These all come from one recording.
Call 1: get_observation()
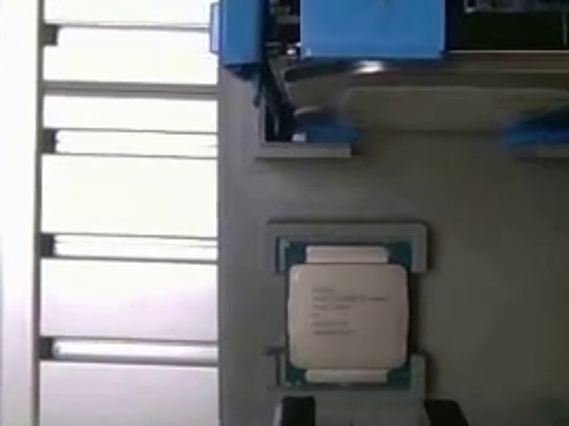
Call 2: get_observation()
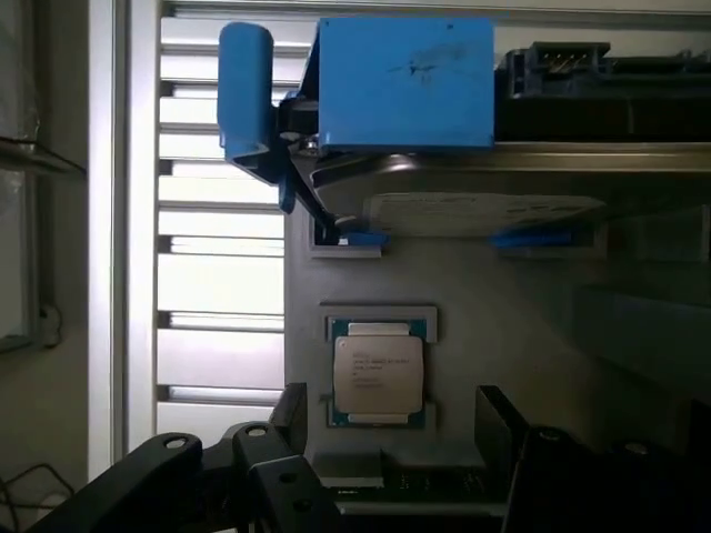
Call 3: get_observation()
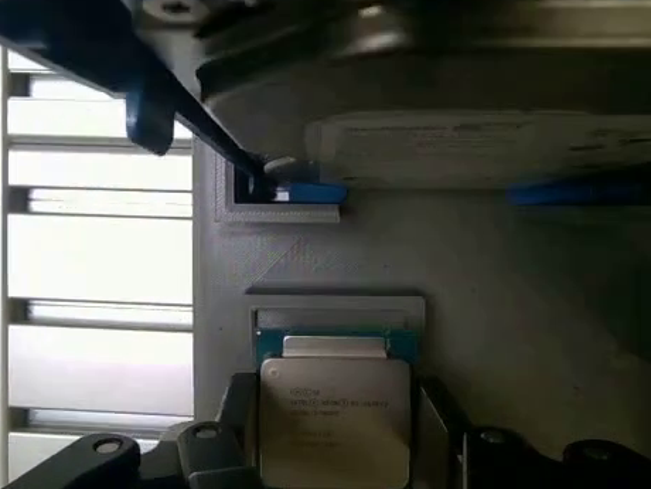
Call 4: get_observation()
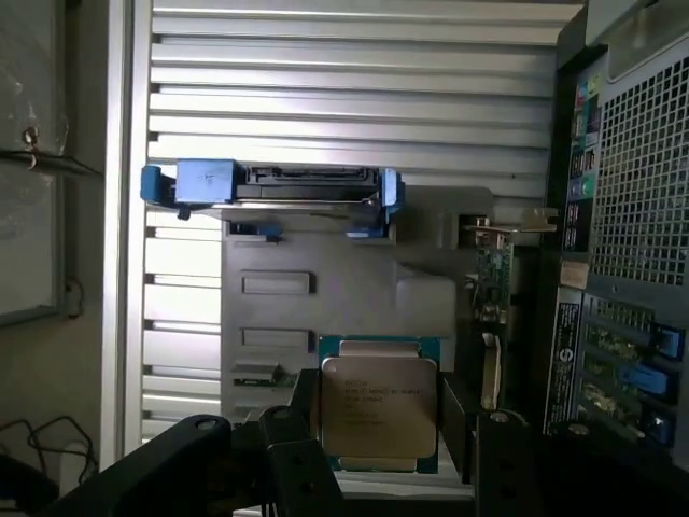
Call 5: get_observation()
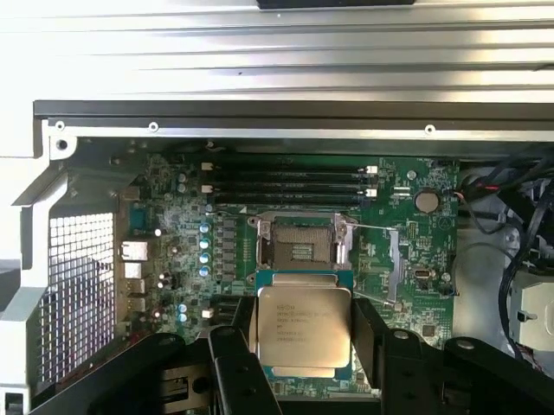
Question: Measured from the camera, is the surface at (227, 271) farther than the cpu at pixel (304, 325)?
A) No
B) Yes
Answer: B) Yes

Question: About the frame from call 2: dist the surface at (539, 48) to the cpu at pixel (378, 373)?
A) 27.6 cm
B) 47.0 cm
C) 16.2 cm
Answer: C) 16.2 cm

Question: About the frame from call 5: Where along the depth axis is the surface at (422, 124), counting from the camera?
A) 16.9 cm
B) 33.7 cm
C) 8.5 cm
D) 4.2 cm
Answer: A) 16.9 cm

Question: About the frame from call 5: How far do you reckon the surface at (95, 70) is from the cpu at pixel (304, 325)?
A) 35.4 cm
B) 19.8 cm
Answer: A) 35.4 cm

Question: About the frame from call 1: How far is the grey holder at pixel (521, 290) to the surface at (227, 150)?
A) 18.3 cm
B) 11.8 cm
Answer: B) 11.8 cm

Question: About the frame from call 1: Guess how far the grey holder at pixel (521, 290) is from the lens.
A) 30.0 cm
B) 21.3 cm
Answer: A) 30.0 cm

